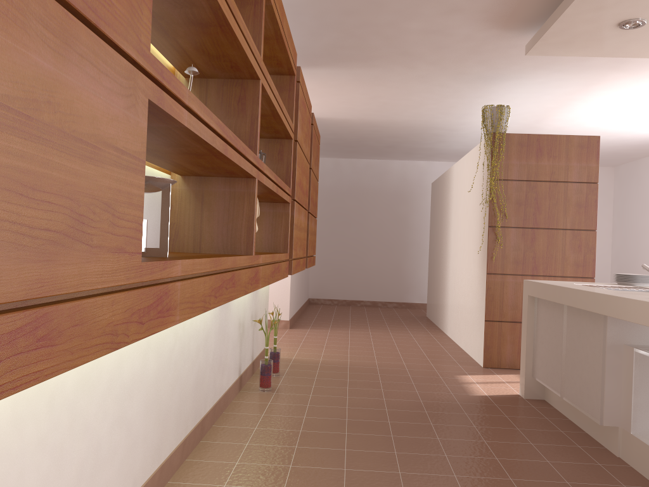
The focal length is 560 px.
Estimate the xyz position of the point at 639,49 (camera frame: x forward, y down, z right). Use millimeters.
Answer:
(3726, -1284, 2090)

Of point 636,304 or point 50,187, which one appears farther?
point 636,304

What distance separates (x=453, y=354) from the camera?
533 cm

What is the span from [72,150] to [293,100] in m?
2.41

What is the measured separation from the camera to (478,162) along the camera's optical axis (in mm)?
5260

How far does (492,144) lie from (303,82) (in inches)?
81.2

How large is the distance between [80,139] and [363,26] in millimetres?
3505

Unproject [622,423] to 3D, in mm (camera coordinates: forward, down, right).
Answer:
(2729, 872, 1445)

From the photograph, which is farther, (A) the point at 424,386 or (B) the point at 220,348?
(A) the point at 424,386

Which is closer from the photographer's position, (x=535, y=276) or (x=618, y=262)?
(x=535, y=276)

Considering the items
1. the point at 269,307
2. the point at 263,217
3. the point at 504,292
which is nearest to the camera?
the point at 263,217

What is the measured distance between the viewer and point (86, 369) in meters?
1.53

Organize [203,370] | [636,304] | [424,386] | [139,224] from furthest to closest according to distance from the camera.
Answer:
[424,386] → [203,370] → [636,304] → [139,224]

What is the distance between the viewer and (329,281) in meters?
9.56

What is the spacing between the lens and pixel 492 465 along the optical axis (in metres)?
2.57

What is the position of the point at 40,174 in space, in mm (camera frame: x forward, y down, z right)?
(605, -75, -306)

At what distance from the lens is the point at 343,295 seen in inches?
376

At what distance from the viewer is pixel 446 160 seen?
369 inches

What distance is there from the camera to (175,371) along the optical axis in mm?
2323

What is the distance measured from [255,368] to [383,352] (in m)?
1.52

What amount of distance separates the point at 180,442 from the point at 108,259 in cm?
187

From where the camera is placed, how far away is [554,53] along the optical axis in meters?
3.86

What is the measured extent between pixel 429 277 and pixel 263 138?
18.7 feet
